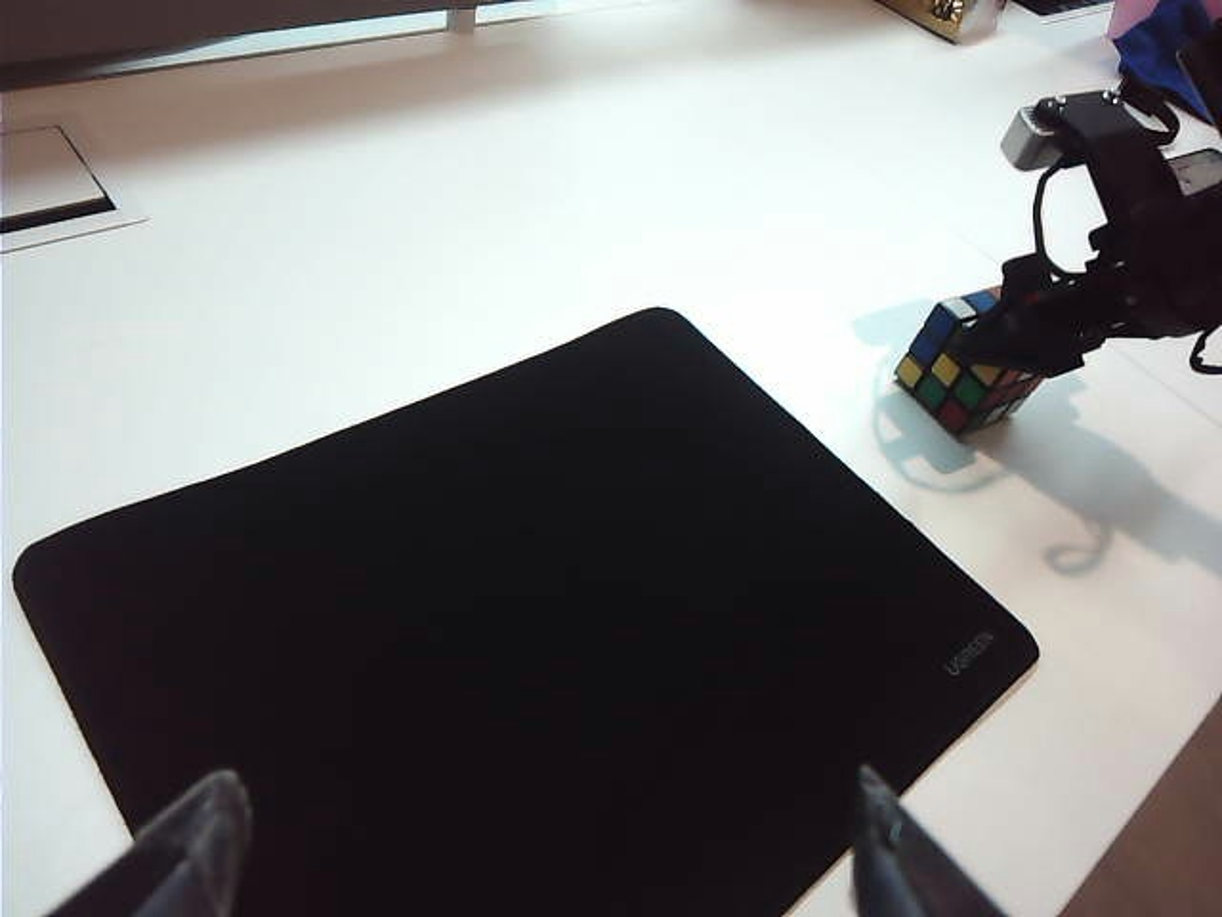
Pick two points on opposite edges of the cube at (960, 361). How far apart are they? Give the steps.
True span ≈ 7.8 cm
Edge pixels: (935, 307), (990, 422)
Span in the image = √((990 − 935)² + (422 − 307)²) = 127 px
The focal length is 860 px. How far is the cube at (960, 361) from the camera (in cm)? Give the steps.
Depth = focal length × true span / span in the image = 860 × 7.8 / 127 = 52.8 cm
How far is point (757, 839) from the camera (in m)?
0.335
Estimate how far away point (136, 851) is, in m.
0.082
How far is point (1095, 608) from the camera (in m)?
0.453
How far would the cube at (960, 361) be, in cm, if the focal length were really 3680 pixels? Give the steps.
Depth = focal length × true span / span in the image = 3680 × 7.8 / 127 = 226.0 cm
